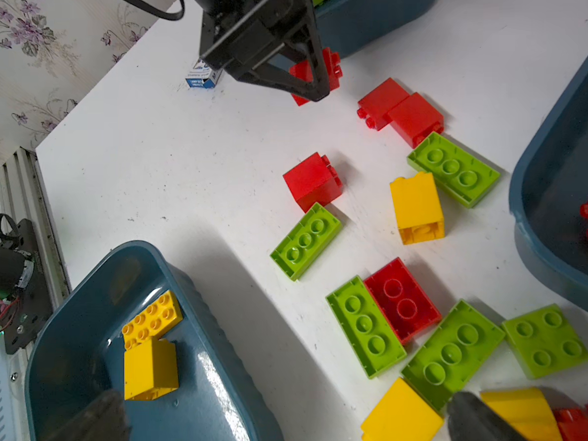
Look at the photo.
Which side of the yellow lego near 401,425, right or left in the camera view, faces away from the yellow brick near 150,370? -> Right
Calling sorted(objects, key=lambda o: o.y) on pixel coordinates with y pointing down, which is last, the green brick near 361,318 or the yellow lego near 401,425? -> The yellow lego
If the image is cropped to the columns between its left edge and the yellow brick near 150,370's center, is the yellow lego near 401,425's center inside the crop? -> No
